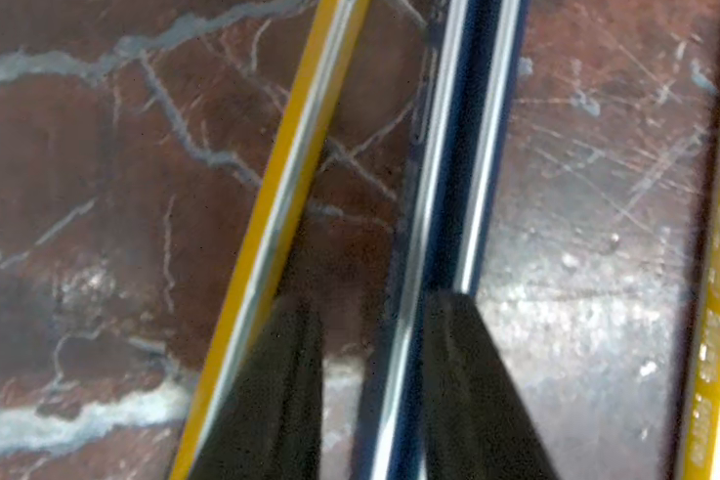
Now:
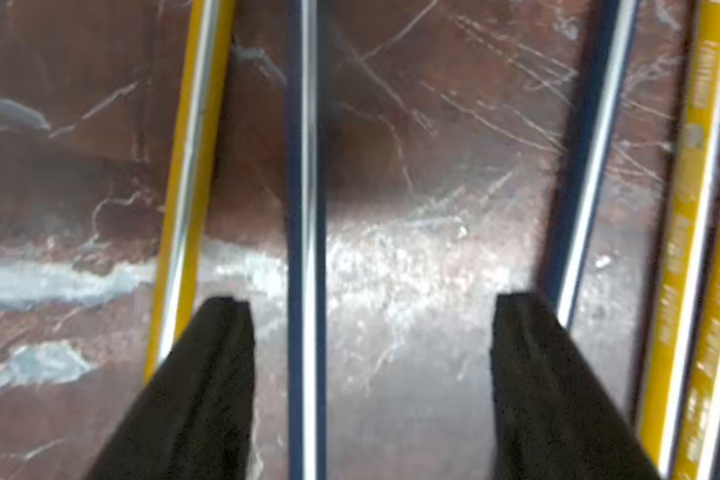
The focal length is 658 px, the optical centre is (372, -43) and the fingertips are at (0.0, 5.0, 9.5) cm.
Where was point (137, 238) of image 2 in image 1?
[106, 375]
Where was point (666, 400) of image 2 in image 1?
out of view
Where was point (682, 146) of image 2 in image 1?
[714, 232]
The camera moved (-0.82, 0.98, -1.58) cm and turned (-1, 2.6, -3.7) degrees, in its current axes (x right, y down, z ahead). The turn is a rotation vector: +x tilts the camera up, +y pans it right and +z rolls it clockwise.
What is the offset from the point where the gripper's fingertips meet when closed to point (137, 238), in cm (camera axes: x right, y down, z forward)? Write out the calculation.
In image 1: (106, 375)
Lens distortion: small
Corrected for the turn = (106, 375) rotated by (1, -2.6, 3.7) degrees = (47, 348)
Disparity in y = 348 − 238 = 110 px
Pixels from centre = 348 − (-43) = 391 px
Depth = (focal length × move down − pixels from centre × move ahead) ÷ disparity = (658 × 0.98 − 391 × (-1.58)) ÷ 110 = (644.84 − (-617.78)) ÷ 110 = 1262.62 ÷ 110 = 11.5 cm
Right of the camera ≈ -4.1 cm
Down from the camera ≈ 4.6 cm
Offset = (right, down, depth) − fingertips = (-4.1, 4.6, 11.5) − (0.0, 5.0, 9.5) = (-4.1, -0.4, 2.0) cm
Between the fingers? no
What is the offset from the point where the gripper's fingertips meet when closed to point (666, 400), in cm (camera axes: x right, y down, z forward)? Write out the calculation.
In image 1: out of view, so can't triangulate
Estimated depth ≈ 13.3 cm
Right of the camera ≈ 6.0 cm
Down from the camera ≈ 8.4 cm
Offset = (right, down, depth) − fingertips = (6.0, 8.4, 13.3) − (0.0, 5.0, 9.5) = (6.0, 3.4, 3.8) cm
Between the fingers? no
